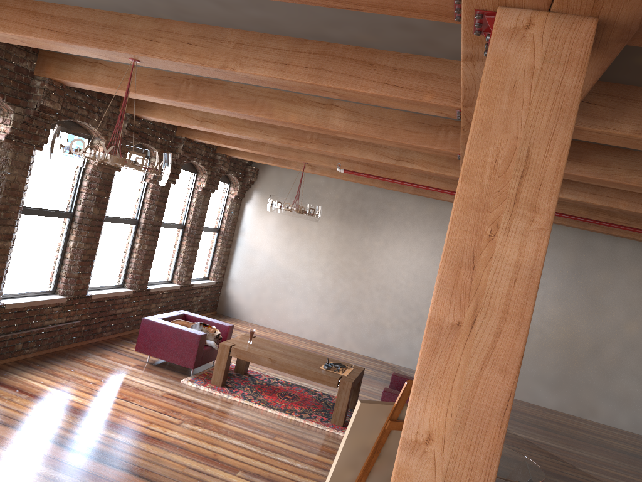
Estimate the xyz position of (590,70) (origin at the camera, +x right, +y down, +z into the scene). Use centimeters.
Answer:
(100, -54, 207)

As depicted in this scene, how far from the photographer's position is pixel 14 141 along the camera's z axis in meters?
5.67

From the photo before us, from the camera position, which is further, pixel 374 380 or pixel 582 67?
pixel 374 380

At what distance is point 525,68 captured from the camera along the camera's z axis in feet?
5.52

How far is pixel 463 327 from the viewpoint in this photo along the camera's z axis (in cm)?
167

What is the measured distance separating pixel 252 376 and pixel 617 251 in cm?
675

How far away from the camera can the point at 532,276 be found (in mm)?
1636

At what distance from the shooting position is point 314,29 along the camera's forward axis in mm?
3225

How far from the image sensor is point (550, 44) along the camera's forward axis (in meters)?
1.67

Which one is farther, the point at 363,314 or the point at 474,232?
the point at 363,314

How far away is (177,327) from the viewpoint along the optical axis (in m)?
7.13

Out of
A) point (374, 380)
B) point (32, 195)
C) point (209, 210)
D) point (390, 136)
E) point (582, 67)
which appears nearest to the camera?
point (582, 67)

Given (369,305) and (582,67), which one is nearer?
(582,67)

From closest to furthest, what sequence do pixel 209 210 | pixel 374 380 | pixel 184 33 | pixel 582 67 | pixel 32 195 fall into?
pixel 582 67, pixel 184 33, pixel 32 195, pixel 374 380, pixel 209 210

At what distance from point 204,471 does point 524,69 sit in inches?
173

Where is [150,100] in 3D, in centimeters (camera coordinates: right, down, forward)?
(-171, -115, 556)

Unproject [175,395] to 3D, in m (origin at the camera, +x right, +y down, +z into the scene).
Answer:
(-1.67, 2.07, 6.39)

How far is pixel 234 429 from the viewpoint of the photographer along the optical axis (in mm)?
5819

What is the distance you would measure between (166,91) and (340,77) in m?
2.53

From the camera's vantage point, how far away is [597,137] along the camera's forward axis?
3134mm

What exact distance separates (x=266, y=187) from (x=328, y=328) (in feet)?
10.3

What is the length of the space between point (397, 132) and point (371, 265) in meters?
6.38

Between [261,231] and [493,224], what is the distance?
392 inches
